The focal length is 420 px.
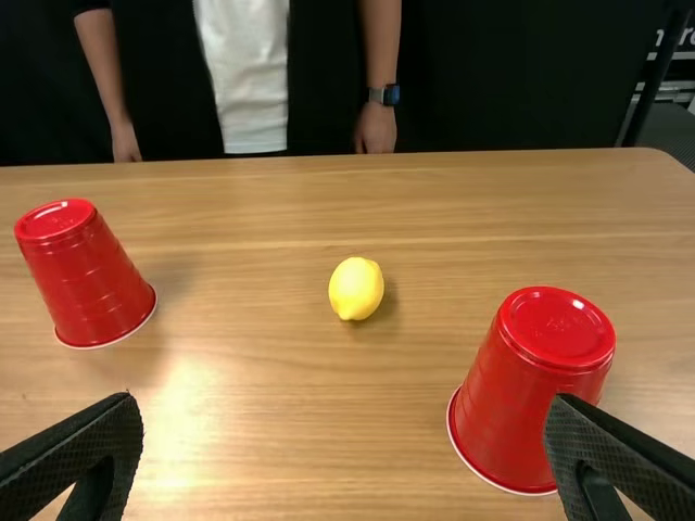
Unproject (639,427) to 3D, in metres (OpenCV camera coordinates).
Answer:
(0.219, 0.121, 0.306)

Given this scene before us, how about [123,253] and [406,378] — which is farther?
[123,253]

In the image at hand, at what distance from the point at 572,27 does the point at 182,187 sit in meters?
0.708

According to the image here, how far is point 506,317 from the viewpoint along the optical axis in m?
0.241

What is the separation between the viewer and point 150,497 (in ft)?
0.930

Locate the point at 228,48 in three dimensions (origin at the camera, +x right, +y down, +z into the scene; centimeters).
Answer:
(-17.0, -32.5, 63.4)

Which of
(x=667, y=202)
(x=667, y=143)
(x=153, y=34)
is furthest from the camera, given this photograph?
(x=667, y=143)

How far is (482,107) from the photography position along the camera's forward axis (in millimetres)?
806

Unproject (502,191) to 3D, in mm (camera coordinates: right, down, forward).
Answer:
(218, -96, 567)

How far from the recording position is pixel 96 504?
0.080m

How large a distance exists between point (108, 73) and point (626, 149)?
0.835 metres

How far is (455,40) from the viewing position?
0.734m

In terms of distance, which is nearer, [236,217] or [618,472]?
[618,472]

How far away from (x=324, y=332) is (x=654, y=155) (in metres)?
0.586

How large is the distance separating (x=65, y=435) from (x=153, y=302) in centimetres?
38.4

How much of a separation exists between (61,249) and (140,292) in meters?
0.087

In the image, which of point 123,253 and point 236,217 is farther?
point 236,217

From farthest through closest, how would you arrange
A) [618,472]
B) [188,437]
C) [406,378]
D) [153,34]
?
[153,34]
[406,378]
[188,437]
[618,472]

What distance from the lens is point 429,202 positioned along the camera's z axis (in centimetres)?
55.3

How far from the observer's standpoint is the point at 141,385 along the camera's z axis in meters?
0.354

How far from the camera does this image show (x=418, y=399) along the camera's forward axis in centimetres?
33.3

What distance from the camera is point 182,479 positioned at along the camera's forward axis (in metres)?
0.292

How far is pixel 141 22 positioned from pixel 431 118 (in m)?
0.517
